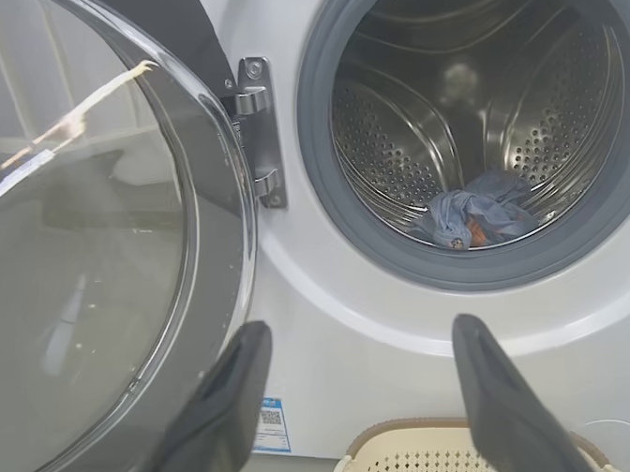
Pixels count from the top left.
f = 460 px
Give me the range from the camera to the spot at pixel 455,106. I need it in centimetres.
65.9 centimetres
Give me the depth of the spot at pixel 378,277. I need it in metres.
0.469 metres
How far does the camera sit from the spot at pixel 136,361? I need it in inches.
12.7 inches
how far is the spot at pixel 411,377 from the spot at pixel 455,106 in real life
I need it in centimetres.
40.0 centimetres
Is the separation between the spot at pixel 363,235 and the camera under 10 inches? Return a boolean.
false
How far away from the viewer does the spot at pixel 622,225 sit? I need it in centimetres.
38.7 centimetres
